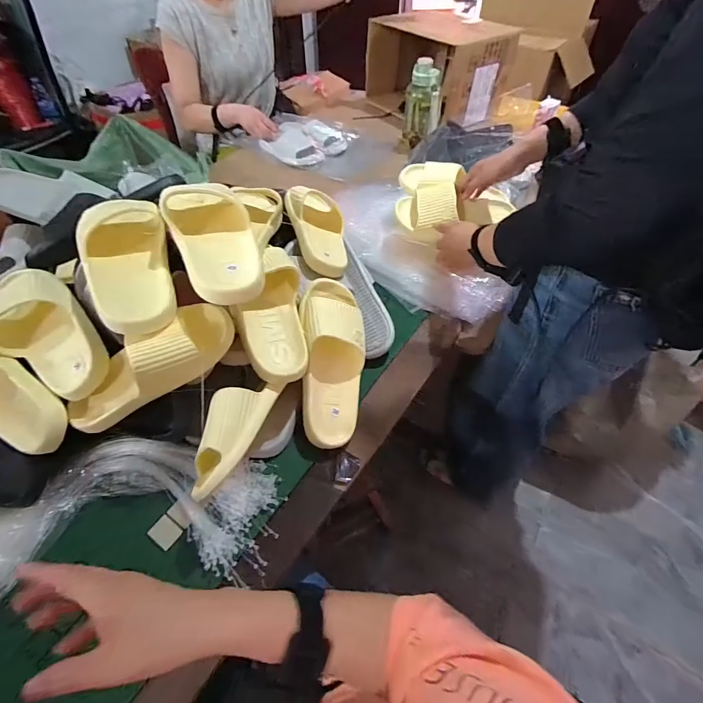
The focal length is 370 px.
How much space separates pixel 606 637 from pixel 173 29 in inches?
82.49

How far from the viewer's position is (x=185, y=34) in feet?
3.775

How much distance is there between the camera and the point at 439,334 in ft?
2.238

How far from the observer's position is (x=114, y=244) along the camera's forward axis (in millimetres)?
581

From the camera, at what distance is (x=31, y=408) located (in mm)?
461

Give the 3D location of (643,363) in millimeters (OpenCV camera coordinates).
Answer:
(700, 30, 893)

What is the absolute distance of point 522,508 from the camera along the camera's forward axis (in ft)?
3.696

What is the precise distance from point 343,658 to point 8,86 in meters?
2.912

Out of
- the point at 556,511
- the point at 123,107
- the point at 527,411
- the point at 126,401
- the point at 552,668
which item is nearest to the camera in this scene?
the point at 126,401

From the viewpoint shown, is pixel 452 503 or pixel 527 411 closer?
pixel 527 411

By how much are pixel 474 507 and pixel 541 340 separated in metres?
0.794

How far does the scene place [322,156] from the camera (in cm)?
111.0

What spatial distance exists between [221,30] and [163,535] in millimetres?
1439

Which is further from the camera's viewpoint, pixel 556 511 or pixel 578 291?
pixel 556 511

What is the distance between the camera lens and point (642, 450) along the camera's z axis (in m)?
1.188

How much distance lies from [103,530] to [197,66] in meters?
1.383

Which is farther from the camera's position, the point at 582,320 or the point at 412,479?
the point at 412,479

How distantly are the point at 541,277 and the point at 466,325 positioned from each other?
18.4 cm

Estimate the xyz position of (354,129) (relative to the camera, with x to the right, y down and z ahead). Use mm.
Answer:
(9, -713, 1194)

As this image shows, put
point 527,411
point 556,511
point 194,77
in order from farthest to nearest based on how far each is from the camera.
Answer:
1. point 194,77
2. point 556,511
3. point 527,411

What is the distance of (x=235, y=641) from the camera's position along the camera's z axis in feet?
0.929

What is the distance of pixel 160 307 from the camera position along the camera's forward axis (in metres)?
0.453

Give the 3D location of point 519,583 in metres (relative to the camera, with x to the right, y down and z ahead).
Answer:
(0.472, 0.650, 1.043)
